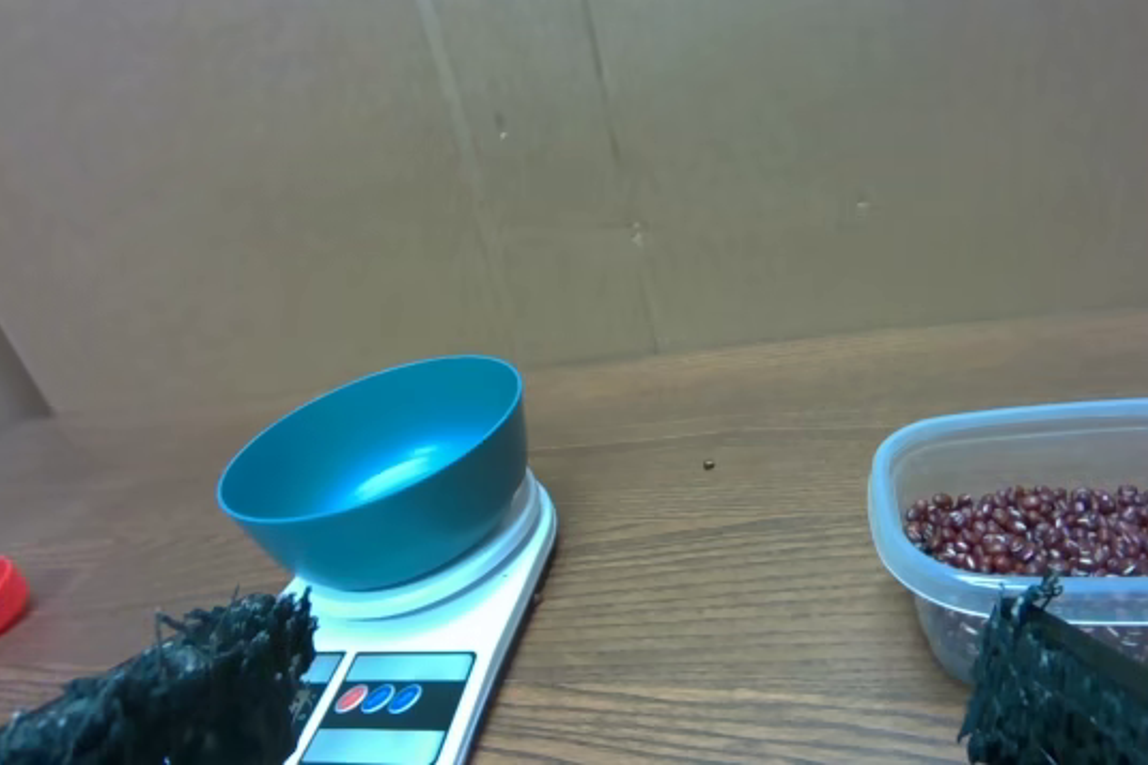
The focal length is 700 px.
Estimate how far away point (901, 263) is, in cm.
57.4
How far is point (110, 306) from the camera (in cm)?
77.6
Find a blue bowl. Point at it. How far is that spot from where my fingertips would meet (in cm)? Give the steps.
Where the fingertips would meet: at (647, 632), depth ≈ 9.5 cm
Blue bowl: at (413, 434), depth ≈ 45.7 cm
Ahead = object depth - fingertip depth = 45.7 - 9.5 = 36.2 cm
Right of the fingertips ≈ -15.4 cm
Down from the fingertips ≈ 0.3 cm
Straight-line distance = √(ahead² + right² + down²) = √(36.2² + (-15.4)² + 0.3²) = 39.3 cm
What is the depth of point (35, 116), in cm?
68.8
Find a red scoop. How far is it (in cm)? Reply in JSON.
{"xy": [9, 603], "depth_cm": 46.5}
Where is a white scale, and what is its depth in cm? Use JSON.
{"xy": [413, 639], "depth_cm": 34.2}
